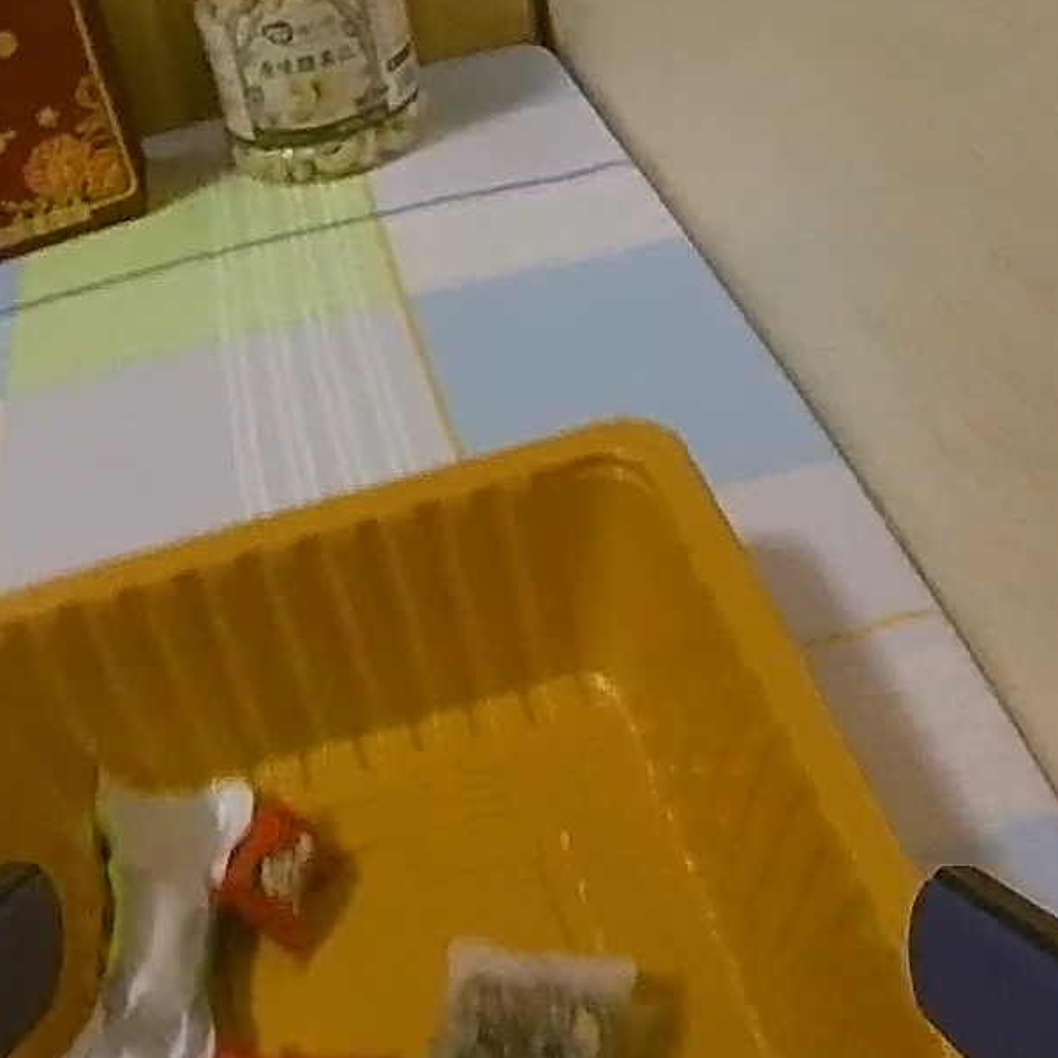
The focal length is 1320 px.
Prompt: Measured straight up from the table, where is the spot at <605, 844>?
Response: 0.0 centimeters

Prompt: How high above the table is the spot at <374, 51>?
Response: 5.8 centimeters

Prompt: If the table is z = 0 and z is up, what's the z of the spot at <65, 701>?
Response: 4.0 centimeters

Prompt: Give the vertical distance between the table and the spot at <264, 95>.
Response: 4.9 centimeters

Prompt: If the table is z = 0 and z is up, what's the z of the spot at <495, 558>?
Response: 4.6 centimeters

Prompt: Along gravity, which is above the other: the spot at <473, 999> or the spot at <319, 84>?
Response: the spot at <319, 84>

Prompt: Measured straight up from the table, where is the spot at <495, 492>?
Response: 6.3 centimeters

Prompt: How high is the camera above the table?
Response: 29.1 centimeters

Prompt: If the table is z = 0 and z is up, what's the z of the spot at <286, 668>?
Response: 3.1 centimeters

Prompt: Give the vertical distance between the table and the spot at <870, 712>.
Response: 0.0 centimeters

